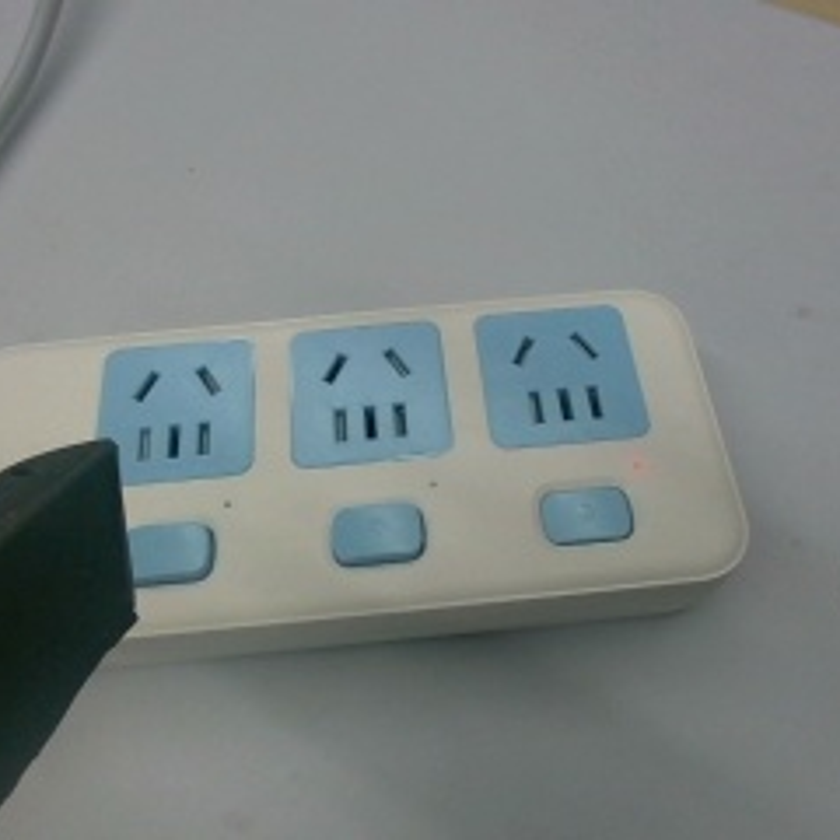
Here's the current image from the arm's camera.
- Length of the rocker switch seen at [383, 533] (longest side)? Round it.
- 2 cm.
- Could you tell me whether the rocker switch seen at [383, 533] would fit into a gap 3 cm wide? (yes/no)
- Yes
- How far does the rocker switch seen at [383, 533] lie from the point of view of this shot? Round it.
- The depth is 15 cm.
